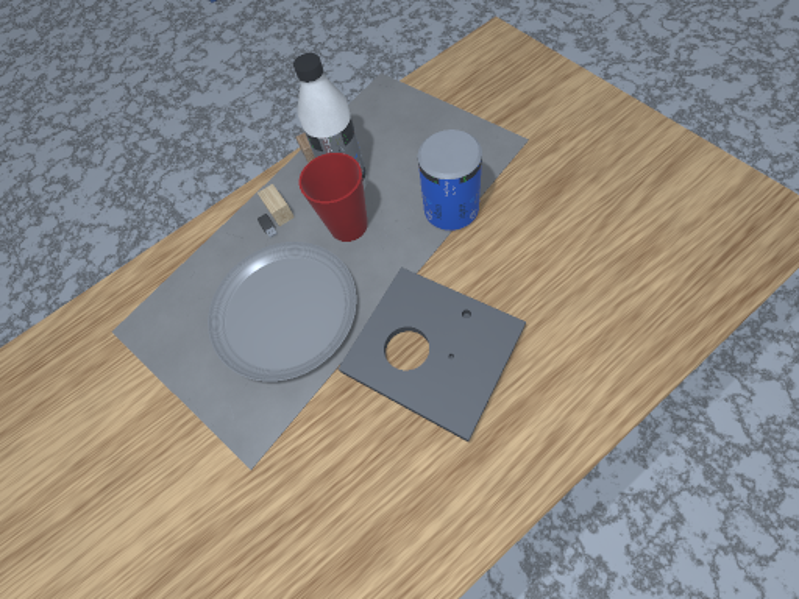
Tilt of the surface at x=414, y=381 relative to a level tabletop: 0 deg
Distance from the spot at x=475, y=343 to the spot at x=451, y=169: 198 millimetres
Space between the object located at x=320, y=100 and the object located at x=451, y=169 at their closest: 93 millimetres
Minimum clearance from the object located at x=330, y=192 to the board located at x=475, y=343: 80 millimetres
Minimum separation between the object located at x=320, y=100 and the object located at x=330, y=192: 9 millimetres
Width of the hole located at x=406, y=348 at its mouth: 53 millimetres
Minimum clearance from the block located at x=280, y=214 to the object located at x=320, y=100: 62 millimetres
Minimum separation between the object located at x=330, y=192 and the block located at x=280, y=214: 52 millimetres
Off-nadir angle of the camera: 26 deg
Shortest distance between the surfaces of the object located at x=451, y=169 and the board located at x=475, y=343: 78 millimetres
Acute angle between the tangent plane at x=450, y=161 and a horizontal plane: 0 deg
